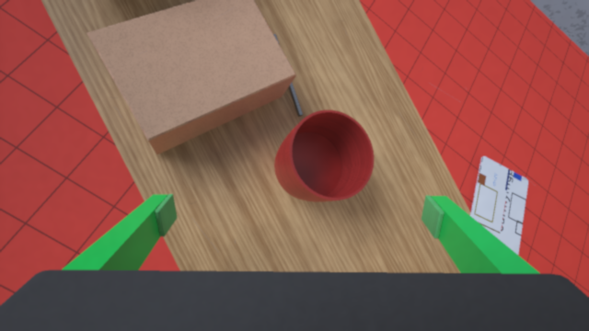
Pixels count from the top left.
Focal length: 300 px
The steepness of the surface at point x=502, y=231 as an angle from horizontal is 0 deg.
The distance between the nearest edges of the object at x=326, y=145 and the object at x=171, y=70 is 2.5 centimetres.
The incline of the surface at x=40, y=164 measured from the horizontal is 0 deg.
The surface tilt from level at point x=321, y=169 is 0 deg.
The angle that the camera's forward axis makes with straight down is 20 deg.
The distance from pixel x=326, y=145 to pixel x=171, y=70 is 10.4 centimetres.
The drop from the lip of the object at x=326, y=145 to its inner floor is 3.6 centimetres.
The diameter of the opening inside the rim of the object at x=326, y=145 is 4.8 centimetres.
